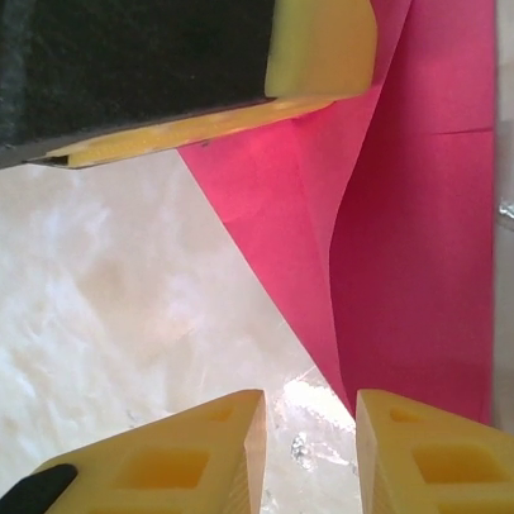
sideways and vertical correction to aim the gripper at the paper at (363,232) (cm)? Format: JSON Use signs: + is left and up.
Answer:
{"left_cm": -1.3, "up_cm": 1.9}
How far in front of the tool tip does the paper sit along the tool axis, ignoring sideways offset (cm)? Format: JSON
Answer:
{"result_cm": 3.9}
